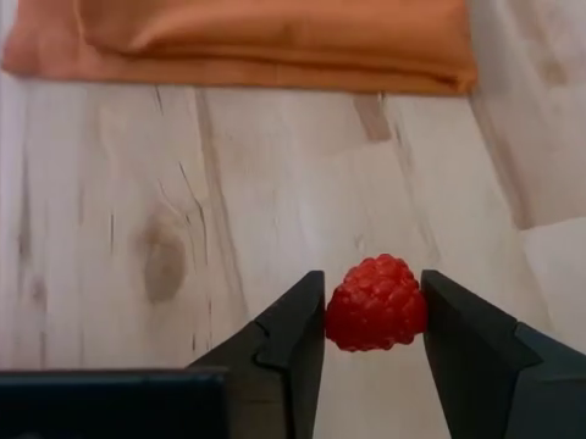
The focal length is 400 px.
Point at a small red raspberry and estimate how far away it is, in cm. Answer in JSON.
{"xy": [375, 303], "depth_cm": 9.5}
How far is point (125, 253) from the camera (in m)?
0.164
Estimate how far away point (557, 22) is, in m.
0.219
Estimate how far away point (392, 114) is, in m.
0.193
